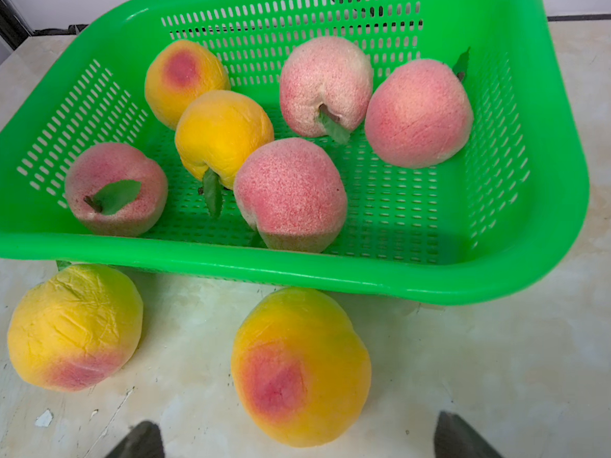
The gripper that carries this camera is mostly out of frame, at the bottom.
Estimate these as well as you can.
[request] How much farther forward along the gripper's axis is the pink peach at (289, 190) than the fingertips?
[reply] Roughly 5.8in
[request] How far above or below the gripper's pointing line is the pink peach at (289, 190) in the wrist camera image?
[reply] Up 0.6in
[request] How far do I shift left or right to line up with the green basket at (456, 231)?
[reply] Right 4.5in
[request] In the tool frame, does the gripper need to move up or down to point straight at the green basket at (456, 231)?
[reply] Down
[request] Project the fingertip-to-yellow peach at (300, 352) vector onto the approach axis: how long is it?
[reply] Roughly 2.7in
